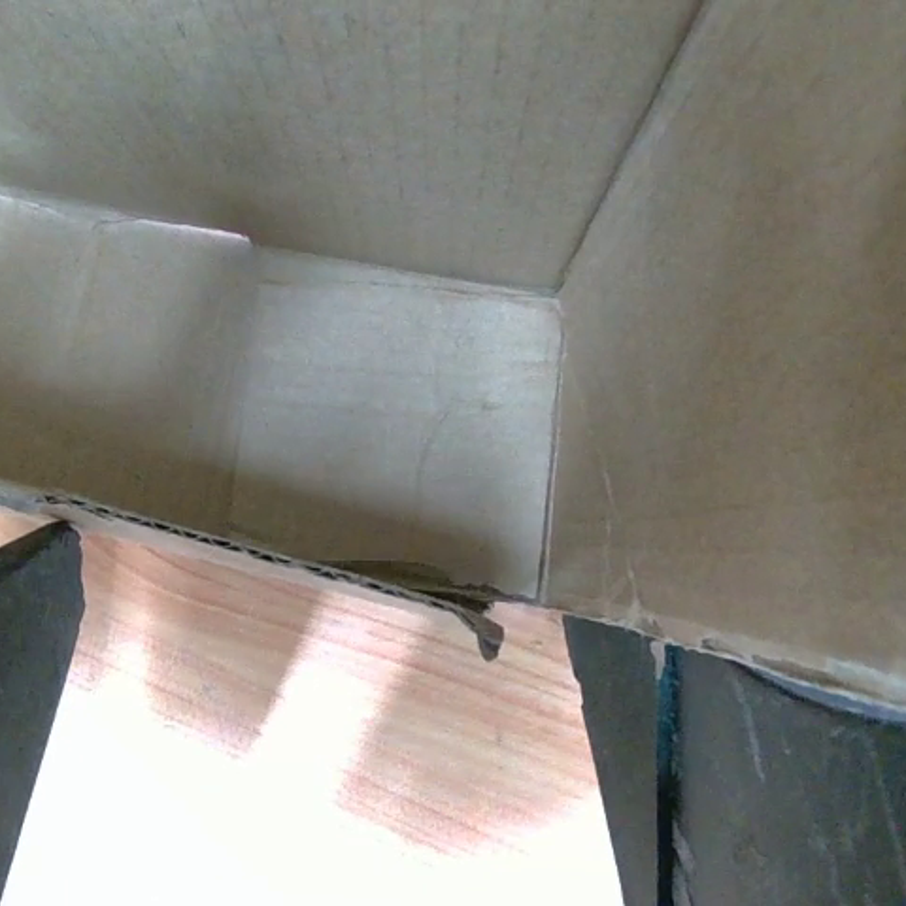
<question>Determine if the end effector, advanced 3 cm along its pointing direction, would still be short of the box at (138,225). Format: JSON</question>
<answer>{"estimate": true}</answer>
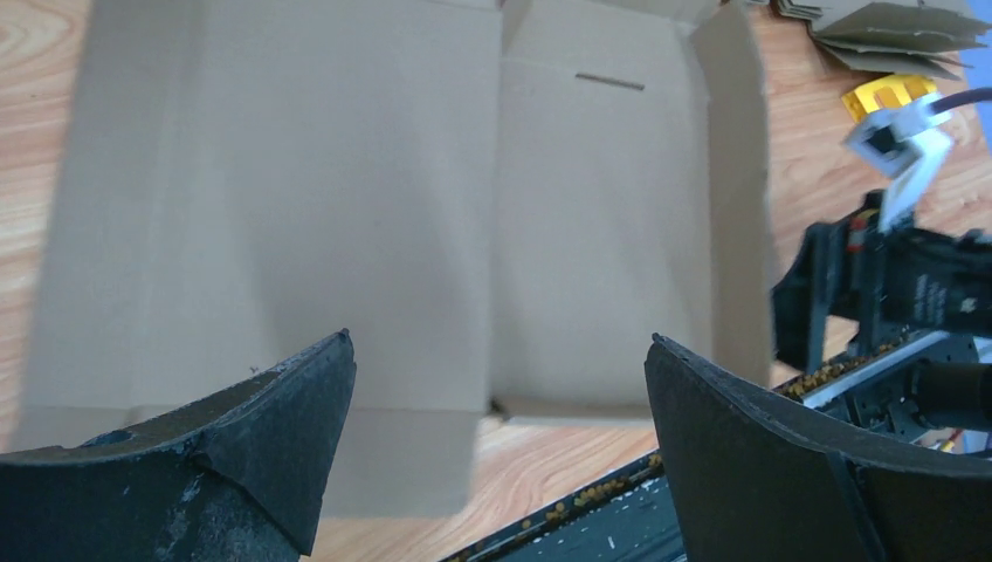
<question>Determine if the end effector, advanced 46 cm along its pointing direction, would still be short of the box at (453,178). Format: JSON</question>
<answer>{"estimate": false}</answer>
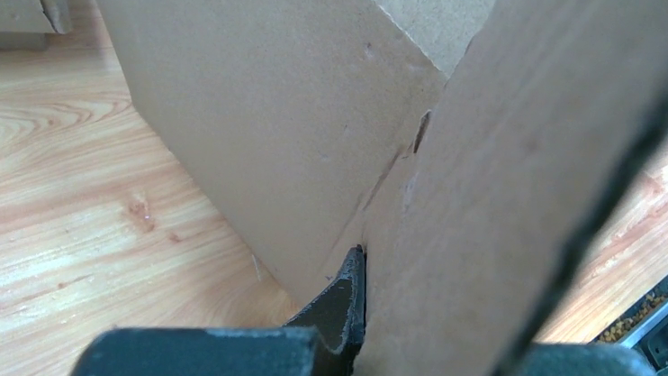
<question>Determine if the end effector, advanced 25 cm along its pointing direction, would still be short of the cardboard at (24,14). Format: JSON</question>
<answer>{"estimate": false}</answer>
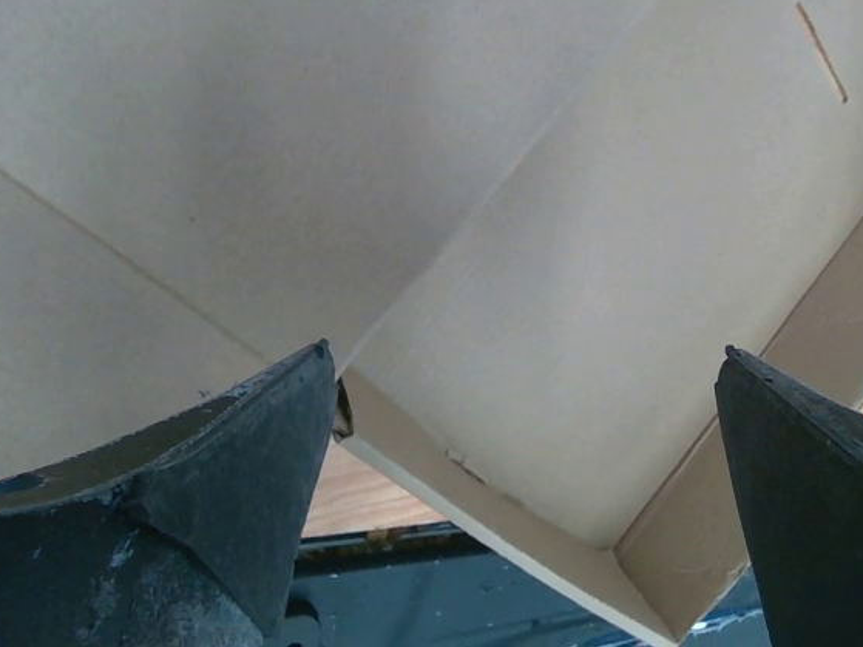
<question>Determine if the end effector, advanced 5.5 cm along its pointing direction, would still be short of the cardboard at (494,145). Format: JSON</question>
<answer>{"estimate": true}</answer>
